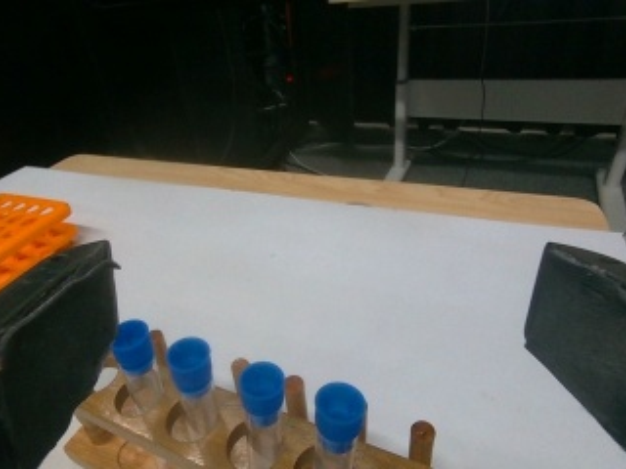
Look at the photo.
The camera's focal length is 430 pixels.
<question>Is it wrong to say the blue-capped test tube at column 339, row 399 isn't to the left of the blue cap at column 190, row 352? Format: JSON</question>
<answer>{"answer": "no"}</answer>
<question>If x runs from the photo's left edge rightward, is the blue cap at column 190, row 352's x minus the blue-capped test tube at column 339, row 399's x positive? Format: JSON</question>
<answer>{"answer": "no"}</answer>
